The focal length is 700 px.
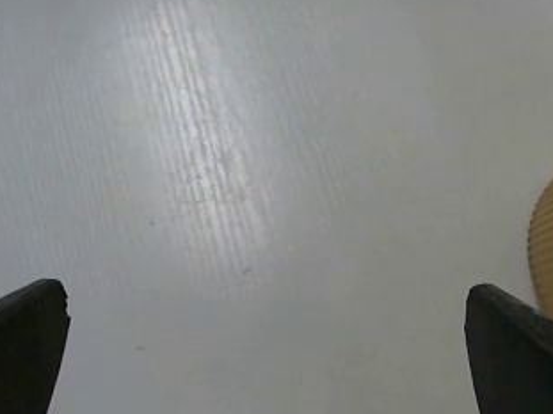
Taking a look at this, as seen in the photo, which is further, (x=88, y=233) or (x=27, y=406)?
(x=88, y=233)

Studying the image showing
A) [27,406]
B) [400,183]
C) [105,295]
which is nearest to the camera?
[27,406]

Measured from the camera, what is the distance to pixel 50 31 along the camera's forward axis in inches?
14.09

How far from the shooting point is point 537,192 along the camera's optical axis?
0.363 metres

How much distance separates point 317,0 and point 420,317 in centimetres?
17.5

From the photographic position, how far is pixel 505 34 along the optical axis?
1.248ft

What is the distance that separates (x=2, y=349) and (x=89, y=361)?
0.216 meters

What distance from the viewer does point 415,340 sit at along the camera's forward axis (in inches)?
13.42

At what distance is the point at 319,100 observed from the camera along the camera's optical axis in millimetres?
363

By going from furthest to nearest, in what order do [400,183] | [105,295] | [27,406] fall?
[400,183]
[105,295]
[27,406]

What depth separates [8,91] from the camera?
1.145 ft

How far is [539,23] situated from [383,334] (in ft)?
0.637

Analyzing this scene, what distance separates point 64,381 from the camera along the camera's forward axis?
32.2 centimetres

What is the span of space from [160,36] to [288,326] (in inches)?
6.38

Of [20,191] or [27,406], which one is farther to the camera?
[20,191]

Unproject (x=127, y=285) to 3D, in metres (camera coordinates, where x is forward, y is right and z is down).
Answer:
(0.334, -0.071, 0.037)

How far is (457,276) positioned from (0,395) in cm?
27.0

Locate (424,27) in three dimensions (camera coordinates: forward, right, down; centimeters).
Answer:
(37.7, 8.0, -9.7)

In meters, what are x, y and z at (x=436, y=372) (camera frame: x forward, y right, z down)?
(0.338, 0.078, 0.081)

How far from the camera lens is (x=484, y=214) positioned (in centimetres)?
35.8

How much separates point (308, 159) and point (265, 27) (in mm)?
75

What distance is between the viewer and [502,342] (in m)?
0.124

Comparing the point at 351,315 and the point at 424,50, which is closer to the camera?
the point at 351,315
